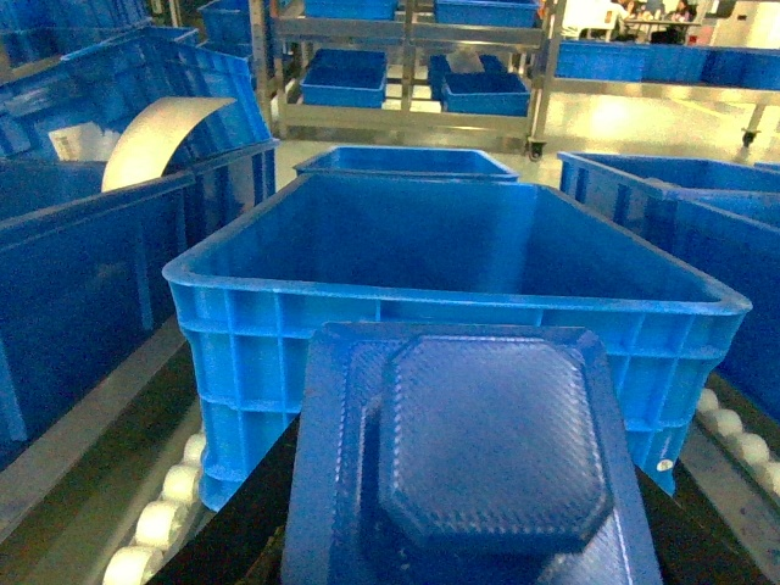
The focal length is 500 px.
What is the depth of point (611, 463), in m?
0.063
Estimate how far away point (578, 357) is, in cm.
6.8
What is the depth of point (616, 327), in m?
0.257
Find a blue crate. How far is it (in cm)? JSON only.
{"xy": [234, 287], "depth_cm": 24.3}
